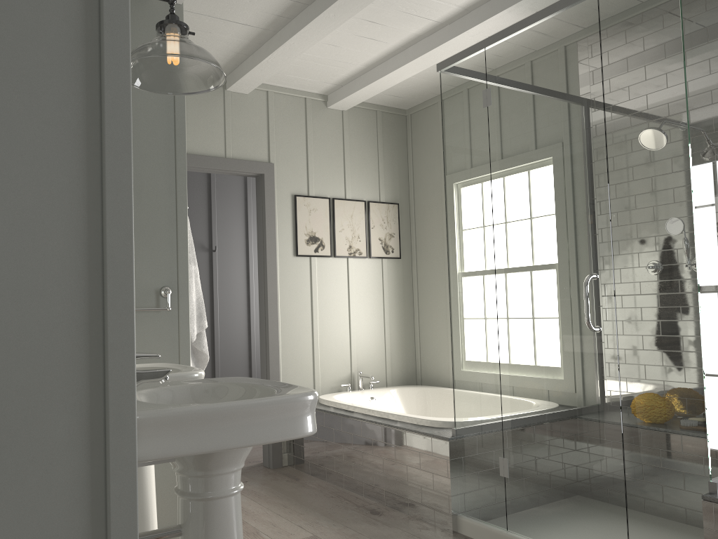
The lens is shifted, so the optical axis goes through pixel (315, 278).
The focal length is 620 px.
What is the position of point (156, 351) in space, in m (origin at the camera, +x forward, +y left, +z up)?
(2.99, 0.77, -0.35)

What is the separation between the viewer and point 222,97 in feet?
14.4

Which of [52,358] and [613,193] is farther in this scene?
[613,193]

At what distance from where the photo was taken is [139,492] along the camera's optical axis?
2.31 metres

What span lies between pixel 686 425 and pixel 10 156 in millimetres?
2215

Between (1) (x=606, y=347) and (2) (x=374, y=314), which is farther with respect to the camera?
(2) (x=374, y=314)

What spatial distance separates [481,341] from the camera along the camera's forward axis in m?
2.94

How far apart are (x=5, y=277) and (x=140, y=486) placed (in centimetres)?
146

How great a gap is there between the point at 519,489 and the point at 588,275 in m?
1.02

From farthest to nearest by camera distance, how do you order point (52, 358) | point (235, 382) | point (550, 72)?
point (550, 72) > point (235, 382) > point (52, 358)

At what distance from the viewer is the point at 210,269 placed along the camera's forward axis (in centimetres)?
564

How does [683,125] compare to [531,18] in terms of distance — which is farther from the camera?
[531,18]

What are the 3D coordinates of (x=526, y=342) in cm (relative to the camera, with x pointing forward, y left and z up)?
(272, -93, -28)

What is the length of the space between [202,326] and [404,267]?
235cm

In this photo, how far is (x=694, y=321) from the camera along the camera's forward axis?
2114 mm

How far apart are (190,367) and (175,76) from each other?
1296 millimetres

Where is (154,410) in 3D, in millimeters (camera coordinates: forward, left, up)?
(1364, 355, -290)

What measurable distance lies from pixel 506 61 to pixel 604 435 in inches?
65.5

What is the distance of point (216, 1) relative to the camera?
11.0 ft

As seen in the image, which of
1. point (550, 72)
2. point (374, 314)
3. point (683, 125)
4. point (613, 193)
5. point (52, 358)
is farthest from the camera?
point (374, 314)

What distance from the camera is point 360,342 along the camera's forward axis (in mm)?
4865

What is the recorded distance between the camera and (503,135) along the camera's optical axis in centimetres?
283

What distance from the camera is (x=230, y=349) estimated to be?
5699 mm
